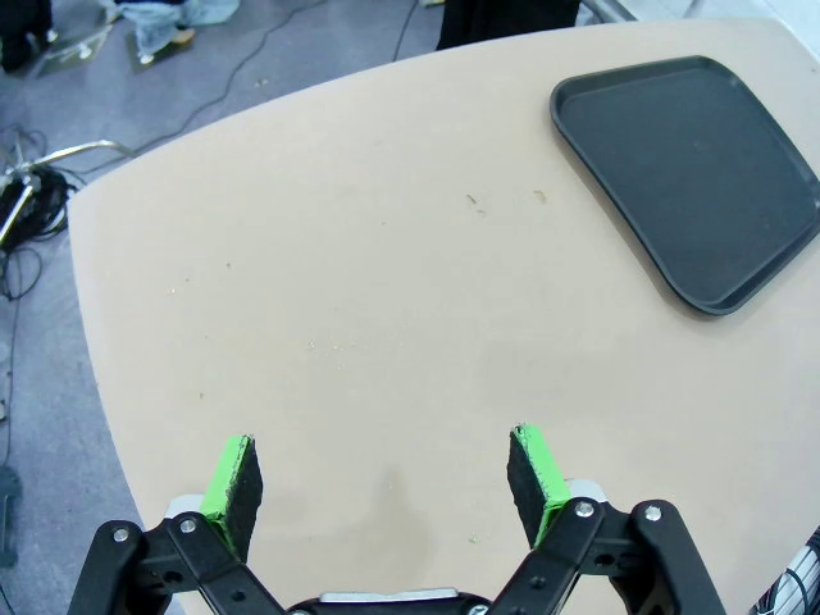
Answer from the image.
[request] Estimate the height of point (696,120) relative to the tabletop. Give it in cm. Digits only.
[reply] 0.0
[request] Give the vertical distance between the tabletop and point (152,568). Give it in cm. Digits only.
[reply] 20.4
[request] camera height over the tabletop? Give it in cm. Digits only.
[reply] 30.2
